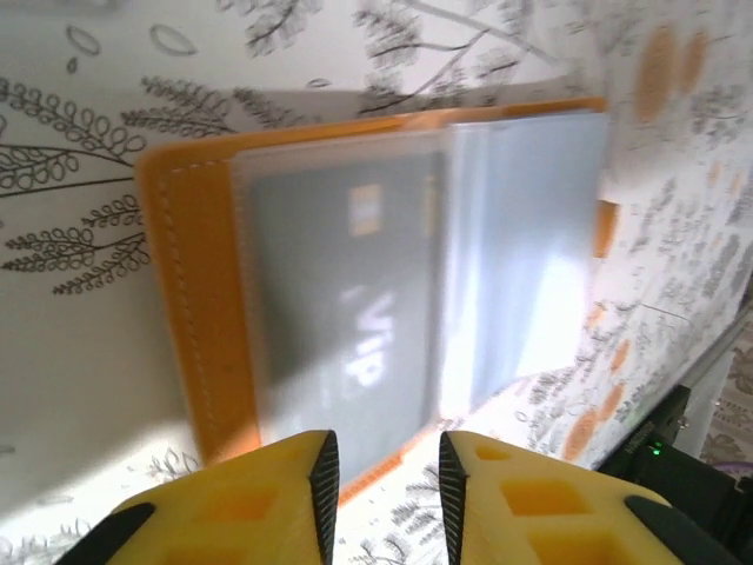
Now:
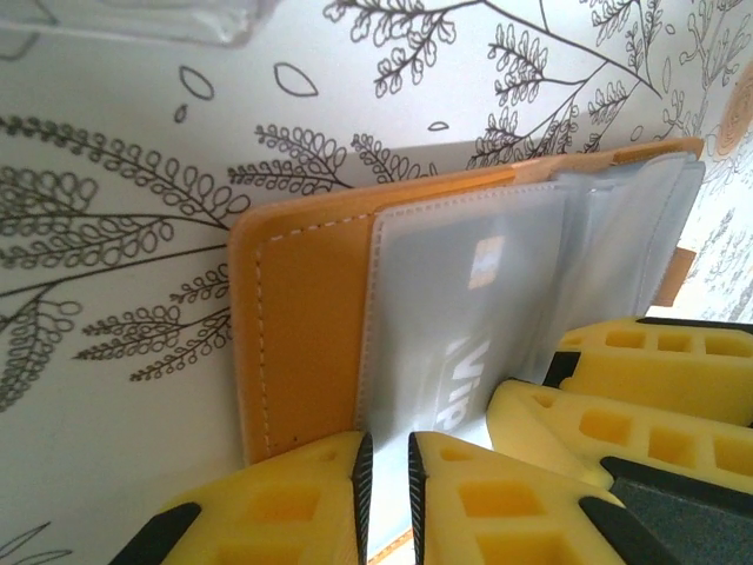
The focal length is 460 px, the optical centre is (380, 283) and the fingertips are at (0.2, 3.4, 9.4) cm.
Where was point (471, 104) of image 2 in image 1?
[347, 65]
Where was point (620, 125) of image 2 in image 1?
[515, 88]
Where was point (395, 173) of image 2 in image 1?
[280, 123]
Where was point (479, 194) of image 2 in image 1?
[342, 142]
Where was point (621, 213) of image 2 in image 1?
[514, 161]
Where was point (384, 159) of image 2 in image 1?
[267, 111]
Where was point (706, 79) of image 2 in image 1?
[603, 49]
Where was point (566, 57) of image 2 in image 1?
[441, 24]
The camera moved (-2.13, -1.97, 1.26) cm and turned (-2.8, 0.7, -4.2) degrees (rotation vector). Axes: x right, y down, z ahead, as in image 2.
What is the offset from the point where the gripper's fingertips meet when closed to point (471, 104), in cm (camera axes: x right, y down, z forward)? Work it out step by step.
Match in image 1: (347, 65)
Lens distortion: small
Corrected for the turn = (347, 65) rotated by (2.8, -0.7, 4.2) degrees = (358, 35)
Parallax in x = 358 − 471 = -113 px
Pixels from centre = 358 − 380 = -22 px
Depth = (focal length × move right − pixels from centre × move ahead) / parallax = (460 × (-2.13) − (-22) × 1.26) / (-113) = (-979.8 − (-27.72)) / (-113) = -952.08 / (-113) = 8.4 cm
Right of the camera = (x − centre x) × depth / focal length = (471 − 380) × 8.4 / 460 = 1.7 cm
Down from the camera = (y − centre y) × depth / focal length = (104 − 283) × 8.4 / 460 = -3.3 cm
From the fingertips = (right, down, depth) − fingertips = (1.7, -3.3, 8.4) − (0.2, 3.4, 9.4) = (1.5, -6.7, -1.0) cm
Between the fingers? no
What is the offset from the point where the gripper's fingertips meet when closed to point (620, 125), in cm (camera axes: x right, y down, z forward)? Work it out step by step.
Match in image 1: (515, 88)
Lens distortion: small
Corrected for the turn = (515, 88) rotated by (2.8, -0.7, 4.2) degrees = (527, 72)
Parallax in x = 527 − 620 = -93 px
Pixels from centre = 527 − 380 = 147 px
Depth = (focal length × move right − pixels from centre × move ahead) / parallax = (460 × (-2.13) − 147 × 1.26) / (-93) = (-979.8 − 185.22) / (-93) = -1165.02 / (-93) = 12.5 cm
Right of the camera = (x − centre x) × depth / focal length = (620 − 380) × 12.5 / 460 = 6.5 cm
Down from the camera = (y − centre y) × depth / focal length = (125 − 283) × 12.5 / 460 = -4.3 cm
From the fingertips = (right, down, depth) − fingertips = (6.5, -4.3, 12.5) − (0.2, 3.4, 9.4) = (6.3, -7.7, 3.1) cm
Between the fingers? no
